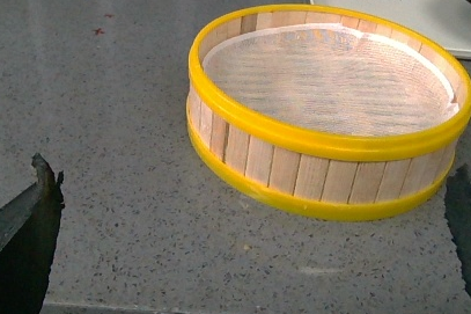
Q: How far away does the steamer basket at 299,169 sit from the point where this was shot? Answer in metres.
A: The steamer basket at 299,169 sits about 0.287 metres away.
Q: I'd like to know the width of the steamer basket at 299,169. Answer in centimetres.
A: Close to 18.2 centimetres.
